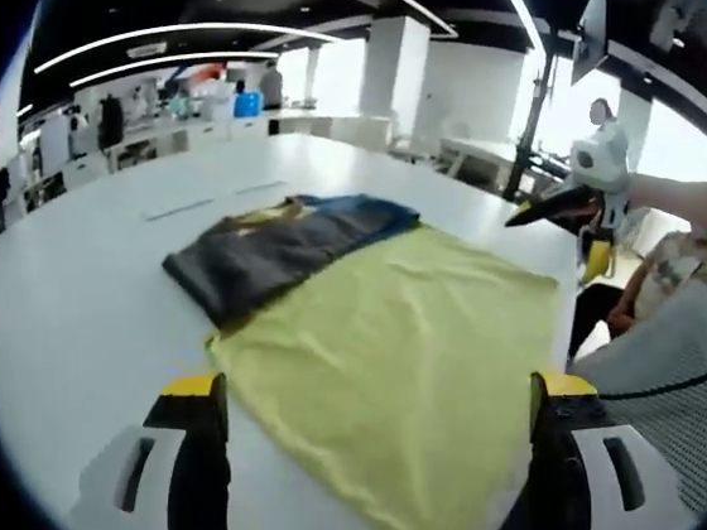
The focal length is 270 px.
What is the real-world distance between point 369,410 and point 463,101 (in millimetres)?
4768

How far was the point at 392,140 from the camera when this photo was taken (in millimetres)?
3314

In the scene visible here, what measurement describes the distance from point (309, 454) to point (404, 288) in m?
0.192

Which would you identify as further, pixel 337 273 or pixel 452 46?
pixel 452 46

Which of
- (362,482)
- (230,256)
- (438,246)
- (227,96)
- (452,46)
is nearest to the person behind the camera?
(362,482)

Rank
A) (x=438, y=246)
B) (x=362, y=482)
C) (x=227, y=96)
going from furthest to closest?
(x=227, y=96)
(x=438, y=246)
(x=362, y=482)

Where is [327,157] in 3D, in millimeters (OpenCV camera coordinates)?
(-80, -317, 744)

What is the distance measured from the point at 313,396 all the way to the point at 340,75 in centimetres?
583.8

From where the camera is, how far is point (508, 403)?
0.170m

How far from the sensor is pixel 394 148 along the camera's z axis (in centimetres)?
326.5

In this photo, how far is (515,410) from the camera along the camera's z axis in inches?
6.41

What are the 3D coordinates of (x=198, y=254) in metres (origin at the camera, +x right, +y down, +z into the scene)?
(-0.188, -0.013, 0.286)

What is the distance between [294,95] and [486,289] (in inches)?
245.64

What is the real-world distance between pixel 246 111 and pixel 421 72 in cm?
303.3

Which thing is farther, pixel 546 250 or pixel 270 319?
pixel 546 250

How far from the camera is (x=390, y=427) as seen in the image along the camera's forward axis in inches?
6.28

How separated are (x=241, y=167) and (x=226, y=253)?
0.418 metres

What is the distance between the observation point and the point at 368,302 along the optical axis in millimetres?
261

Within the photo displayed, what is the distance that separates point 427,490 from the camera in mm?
117

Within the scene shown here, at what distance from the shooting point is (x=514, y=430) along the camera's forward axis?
0.148 m

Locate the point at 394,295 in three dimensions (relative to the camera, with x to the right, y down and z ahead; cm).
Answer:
(4.2, 3.2, 27.2)

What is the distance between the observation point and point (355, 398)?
18.0cm

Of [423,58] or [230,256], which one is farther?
[423,58]
